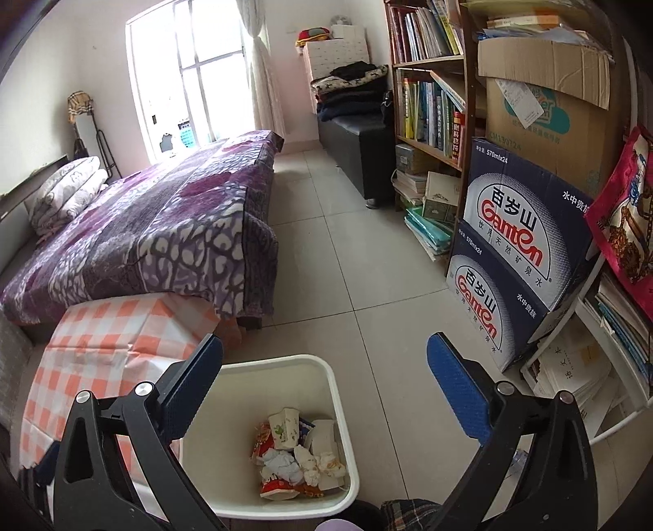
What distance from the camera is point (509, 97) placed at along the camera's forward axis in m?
0.314

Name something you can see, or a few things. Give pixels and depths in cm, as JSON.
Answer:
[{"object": "trash", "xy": [300, 458], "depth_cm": 36.0}, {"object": "white bin", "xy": [339, 404], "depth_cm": 27.6}, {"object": "wooden bookshelf", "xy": [433, 90], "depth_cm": 62.9}]

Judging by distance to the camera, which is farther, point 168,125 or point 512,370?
point 168,125

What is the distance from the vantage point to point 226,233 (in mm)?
506

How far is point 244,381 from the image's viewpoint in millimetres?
344

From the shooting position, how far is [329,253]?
3.138ft

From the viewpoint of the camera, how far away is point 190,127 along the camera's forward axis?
78.40 inches

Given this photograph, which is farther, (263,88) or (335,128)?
(263,88)

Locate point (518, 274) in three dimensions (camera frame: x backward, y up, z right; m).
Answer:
(-0.430, -0.016, 0.417)

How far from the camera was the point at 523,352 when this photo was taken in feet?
1.418

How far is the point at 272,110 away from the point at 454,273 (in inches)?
82.23

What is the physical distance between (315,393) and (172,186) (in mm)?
878

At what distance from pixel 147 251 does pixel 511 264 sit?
2.753 feet

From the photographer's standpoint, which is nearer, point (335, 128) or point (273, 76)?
point (335, 128)

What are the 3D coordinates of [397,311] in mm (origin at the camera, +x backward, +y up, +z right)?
(-705, -130, 205)

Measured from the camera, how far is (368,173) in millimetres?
1040

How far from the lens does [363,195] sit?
3.669 feet

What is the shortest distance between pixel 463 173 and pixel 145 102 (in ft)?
9.605
